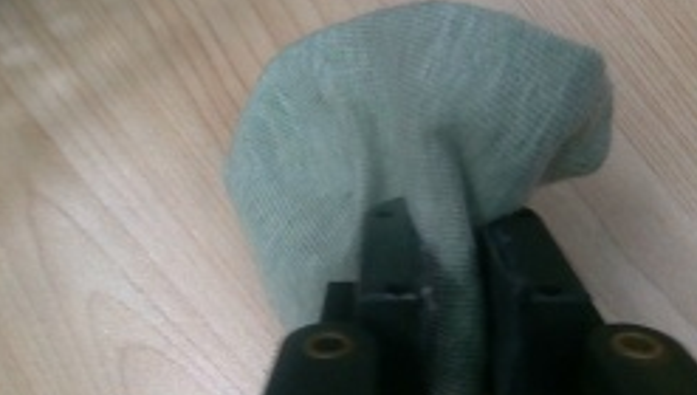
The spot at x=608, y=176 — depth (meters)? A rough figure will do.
About 0.15 meters
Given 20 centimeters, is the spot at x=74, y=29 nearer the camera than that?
Yes
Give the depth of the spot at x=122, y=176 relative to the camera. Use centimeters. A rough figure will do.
About 16 centimeters
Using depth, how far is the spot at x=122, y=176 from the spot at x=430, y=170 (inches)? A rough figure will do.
About 4 inches
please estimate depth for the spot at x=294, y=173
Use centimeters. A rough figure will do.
About 11 centimeters
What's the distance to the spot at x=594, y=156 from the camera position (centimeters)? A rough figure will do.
About 11 centimeters
